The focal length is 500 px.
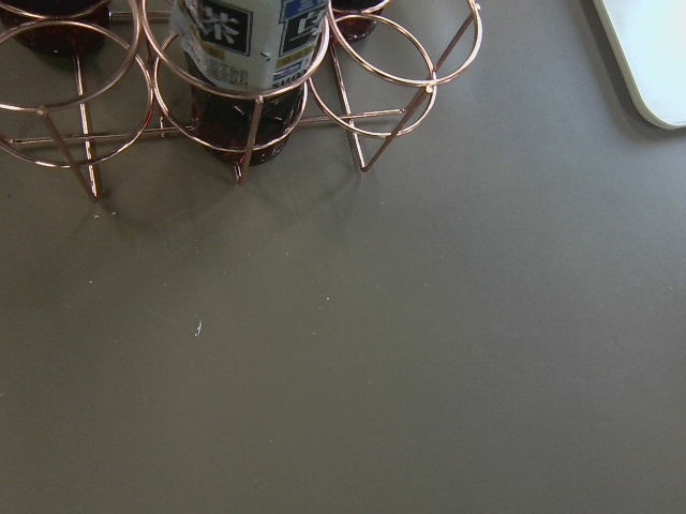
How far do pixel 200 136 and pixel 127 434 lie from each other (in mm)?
179

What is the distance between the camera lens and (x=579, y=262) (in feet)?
1.301

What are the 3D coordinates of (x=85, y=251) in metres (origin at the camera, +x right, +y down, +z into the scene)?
(-0.156, -0.005, 0.301)

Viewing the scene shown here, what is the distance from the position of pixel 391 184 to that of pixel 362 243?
0.170 feet

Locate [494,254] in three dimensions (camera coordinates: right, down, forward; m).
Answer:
(0.114, -0.004, 0.377)

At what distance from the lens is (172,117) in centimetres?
27.3

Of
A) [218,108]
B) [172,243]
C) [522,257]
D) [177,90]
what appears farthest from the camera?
[522,257]

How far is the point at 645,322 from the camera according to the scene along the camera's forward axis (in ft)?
1.315

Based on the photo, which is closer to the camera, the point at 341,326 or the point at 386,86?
the point at 341,326

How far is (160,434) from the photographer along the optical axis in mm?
289

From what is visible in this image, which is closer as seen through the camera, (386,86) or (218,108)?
(218,108)

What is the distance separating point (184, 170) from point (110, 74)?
0.266 feet

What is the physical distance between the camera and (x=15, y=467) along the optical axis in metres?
0.267

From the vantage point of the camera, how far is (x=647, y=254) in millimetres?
417

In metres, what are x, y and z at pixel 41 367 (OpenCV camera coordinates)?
(-0.171, 0.061, 0.281)

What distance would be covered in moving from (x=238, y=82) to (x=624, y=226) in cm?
34.6

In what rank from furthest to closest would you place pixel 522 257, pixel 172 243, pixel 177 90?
pixel 522 257 > pixel 177 90 > pixel 172 243

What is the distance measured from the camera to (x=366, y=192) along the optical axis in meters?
0.360

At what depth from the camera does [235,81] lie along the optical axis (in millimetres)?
226

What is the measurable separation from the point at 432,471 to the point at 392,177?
0.206 meters

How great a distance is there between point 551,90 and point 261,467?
0.378m

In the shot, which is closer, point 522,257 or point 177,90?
point 177,90

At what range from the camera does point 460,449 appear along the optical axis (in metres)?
0.336
